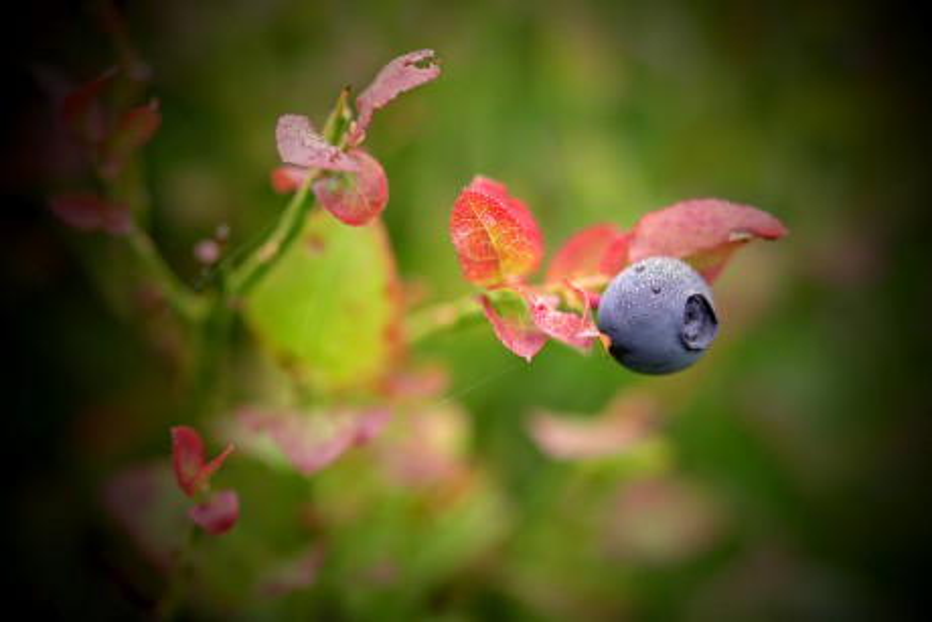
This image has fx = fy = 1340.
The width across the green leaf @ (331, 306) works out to 1.2cm.
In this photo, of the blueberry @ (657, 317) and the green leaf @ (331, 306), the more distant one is the green leaf.
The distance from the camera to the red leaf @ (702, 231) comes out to 9.0cm.
